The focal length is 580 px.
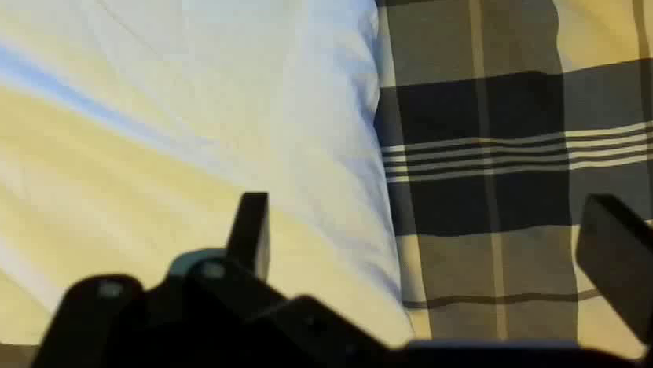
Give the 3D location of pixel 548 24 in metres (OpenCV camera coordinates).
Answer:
(0.190, -0.137, 0.493)

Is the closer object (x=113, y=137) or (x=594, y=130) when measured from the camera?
(x=113, y=137)

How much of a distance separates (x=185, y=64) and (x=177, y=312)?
1.188 feet

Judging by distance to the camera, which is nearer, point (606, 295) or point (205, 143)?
point (606, 295)

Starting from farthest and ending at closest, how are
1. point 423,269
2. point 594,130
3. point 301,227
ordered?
point 423,269, point 594,130, point 301,227

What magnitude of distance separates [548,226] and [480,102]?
0.456 ft

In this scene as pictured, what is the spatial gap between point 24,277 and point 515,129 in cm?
47.9

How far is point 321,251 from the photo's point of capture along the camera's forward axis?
49.0cm

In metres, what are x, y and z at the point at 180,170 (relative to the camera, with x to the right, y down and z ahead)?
(-0.118, -0.011, 0.463)

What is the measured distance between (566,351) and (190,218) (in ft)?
1.355

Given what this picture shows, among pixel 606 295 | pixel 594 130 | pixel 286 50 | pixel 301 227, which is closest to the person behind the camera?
pixel 606 295

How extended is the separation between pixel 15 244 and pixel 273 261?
24.4 cm

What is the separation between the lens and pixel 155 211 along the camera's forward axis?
486 mm

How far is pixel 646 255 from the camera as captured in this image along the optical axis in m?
0.131

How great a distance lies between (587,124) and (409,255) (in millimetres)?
206

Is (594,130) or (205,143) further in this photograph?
(594,130)

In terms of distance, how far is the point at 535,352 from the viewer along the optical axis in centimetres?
9.8

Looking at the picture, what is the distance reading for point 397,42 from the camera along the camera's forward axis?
51.0 cm

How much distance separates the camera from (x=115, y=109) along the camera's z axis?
17.97 inches

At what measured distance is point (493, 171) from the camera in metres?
0.544

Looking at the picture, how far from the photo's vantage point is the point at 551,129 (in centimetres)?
52.4

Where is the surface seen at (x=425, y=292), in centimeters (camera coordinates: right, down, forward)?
(10.1, 11.1, 59.9)

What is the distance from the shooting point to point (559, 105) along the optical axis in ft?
1.694
